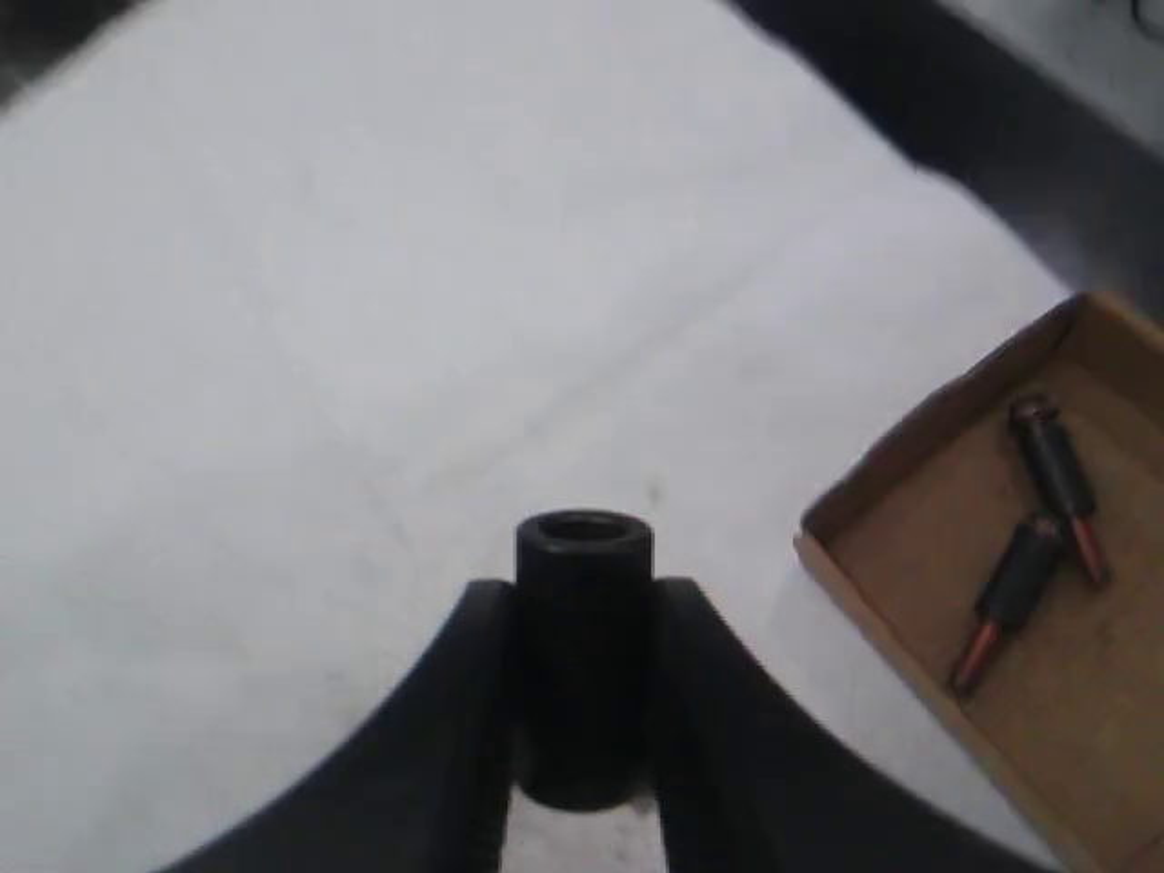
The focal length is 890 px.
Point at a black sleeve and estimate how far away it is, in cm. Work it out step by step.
Position in the image: (582, 637)
Opposite edges: (583, 510), (583, 810)
Size in pixels = 810 - 510 = 300 px
True size ≈ 3.7 cm
Distance = focal length * true size / size in pixels = 890 * 3.7 / 300 = 11.0 cm
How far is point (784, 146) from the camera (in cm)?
43.9
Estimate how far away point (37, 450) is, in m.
0.47
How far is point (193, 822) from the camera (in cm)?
38.3
